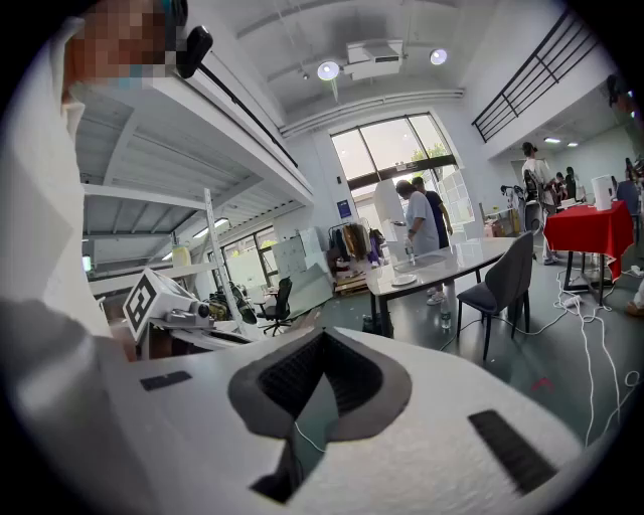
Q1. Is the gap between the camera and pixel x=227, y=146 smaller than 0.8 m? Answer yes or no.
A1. No.

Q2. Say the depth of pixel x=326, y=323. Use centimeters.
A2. Around 216.3 cm.

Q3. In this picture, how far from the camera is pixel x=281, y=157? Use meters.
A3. The depth is 2.138 m.

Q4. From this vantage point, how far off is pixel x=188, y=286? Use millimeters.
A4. Pixel x=188, y=286 sits about 1062 mm away.

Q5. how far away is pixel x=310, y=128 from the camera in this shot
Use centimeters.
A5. I'd say 370.9 cm.

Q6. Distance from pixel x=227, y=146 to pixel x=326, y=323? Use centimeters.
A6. I'd say 257.5 cm.

